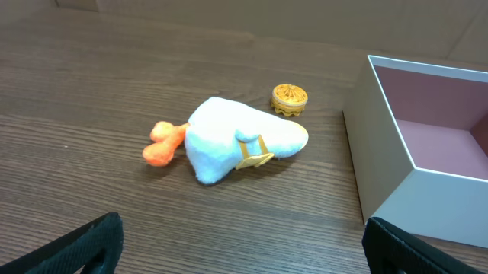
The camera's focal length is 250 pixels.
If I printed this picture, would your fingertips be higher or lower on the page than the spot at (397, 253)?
higher
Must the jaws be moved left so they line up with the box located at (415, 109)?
no
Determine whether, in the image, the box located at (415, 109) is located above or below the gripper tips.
above
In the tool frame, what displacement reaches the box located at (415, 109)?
0.249 m right; 0.048 m down; 0.270 m forward
